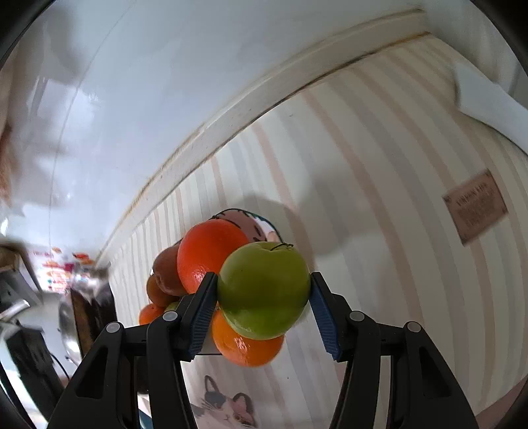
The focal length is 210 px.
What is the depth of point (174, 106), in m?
0.217
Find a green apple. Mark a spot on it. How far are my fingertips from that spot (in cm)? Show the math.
Where the fingertips would meet: at (264, 280), depth ≈ 12.9 cm
Green apple: at (264, 277), depth ≈ 9.6 cm
Forward = object depth - fingertip depth = 9.6 - 12.9 = -3.3 cm
Right of the fingertips ≈ 0.0 cm
Down from the fingertips ≈ -1.1 cm
Straight-line distance = √(forward² + right² + down²) = √((-3.3)² + 0.0² + (-1.1)²) = 3.5 cm
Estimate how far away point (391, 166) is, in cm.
16.2
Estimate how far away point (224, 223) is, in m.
0.188
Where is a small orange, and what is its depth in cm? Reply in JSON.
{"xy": [211, 240], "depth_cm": 17.2}
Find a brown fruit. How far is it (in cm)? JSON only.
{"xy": [164, 265], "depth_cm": 21.2}
